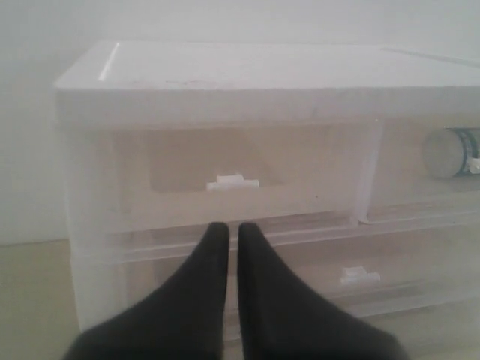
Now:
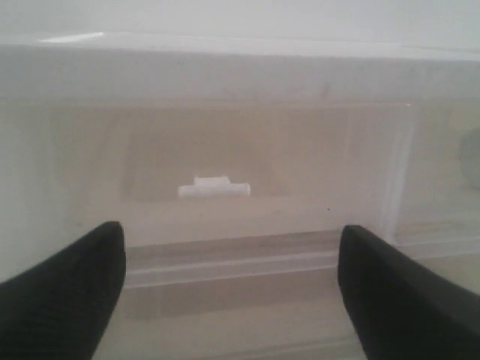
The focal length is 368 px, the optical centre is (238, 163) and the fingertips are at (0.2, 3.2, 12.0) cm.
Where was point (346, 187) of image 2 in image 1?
[330, 180]
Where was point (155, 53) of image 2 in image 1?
[191, 91]
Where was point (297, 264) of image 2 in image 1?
[292, 238]
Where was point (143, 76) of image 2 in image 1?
[183, 107]
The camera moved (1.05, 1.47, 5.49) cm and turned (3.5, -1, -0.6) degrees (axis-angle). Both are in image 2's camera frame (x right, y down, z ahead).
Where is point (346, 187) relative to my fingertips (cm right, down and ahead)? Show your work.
Match in image 1: (330, 180)
Lens distortion: small
Without the rotation = (330, 180) rotated by (-3.5, 1, 0.6) degrees = (337, 204)
Shift in y = 204 - 187 = 17 px
Pixels from centre = 204 - 163 = 41 px
Depth = (focal length * move down - pixels from centre * move ahead) / shift = (368 * 1.47 - 41 * 5.49) / 17 = (540.96 - 225.09) / 17 = 315.87 / 17 = 18.6 cm
Right of the camera = (x - centre x) * depth / focal length = (346 - 238) * 18.6 / 368 = 5.5 cm
Down from the camera = (y - centre y) * depth / focal length = (187 - 163) * 18.6 / 368 = 1.2 cm
Offset = (right, down, depth) - fingertips = (5.5, 1.2, 18.6) - (0.2, 3.2, 12.0) = (5.3, -2.0, 6.6) cm
Would closing now pinch that exact spot? no
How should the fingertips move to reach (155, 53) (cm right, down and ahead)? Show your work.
Match in image 1: (191, 91)
Lens distortion: small
Without the rotation = (191, 91) rotated by (-3.5, 1, 0.6) degrees = (199, 114)
Shift in y = 114 - 53 = 61 px
Pixels from centre = 114 - 163 = -49 px
Depth = (focal length * move down - pixels from centre * move ahead) / shift = (368 * 1.47 - (-49) * 5.49) / 61 = (540.96 - (-269.01)) / 61 = 809.97 / 61 = 13.3 cm
Right of the camera = (x - centre x) * depth / focal length = (155 - 238) * 13.3 / 368 = -3.0 cm
Down from the camera = (y - centre y) * depth / focal length = (53 - 163) * 13.3 / 368 = -4.0 cm
Offset = (right, down, depth) - fingertips = (-3.0, -4.0, 13.3) - (0.2, 3.2, 12.0) = (-3.2, -7.2, 1.3) cm
Would closing now pinch that exact spot? no
